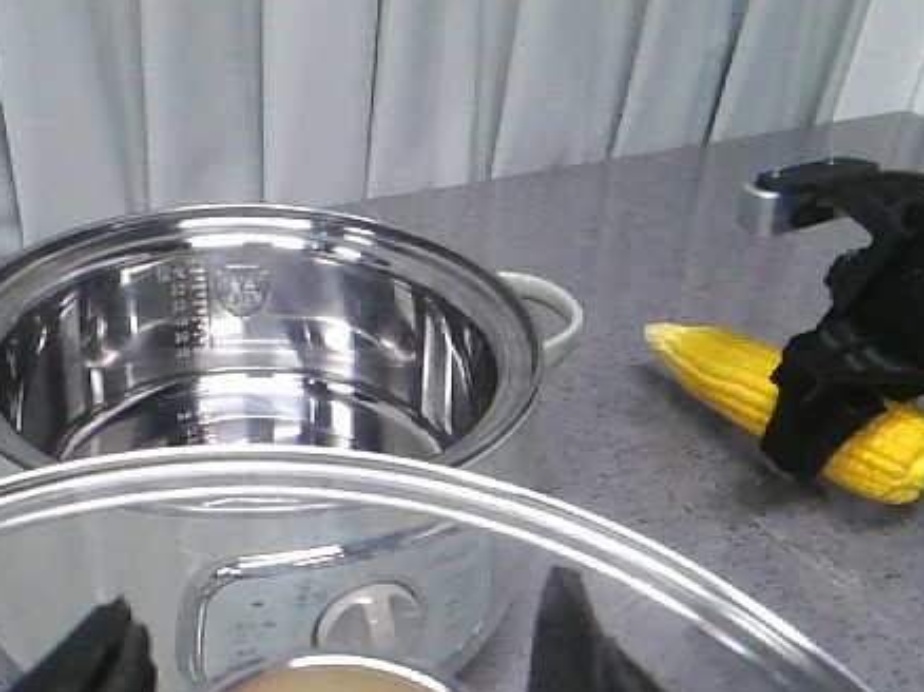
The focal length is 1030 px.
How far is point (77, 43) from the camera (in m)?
0.685
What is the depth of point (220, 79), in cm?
75.7
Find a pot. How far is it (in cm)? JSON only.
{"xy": [199, 328], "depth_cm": 51.0}
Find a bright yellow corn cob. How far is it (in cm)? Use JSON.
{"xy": [889, 460], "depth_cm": 51.0}
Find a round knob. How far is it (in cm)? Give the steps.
Position in the image: (372, 619)
Edge pixels: (319, 619), (422, 619)
Apparent size = 422 − 319 = 103 px
True size ≈ 3.4 cm
Distance = focal length × true size / apparent size = 1030 × 3.4 / 103 = 34.0 cm
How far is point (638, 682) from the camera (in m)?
0.100
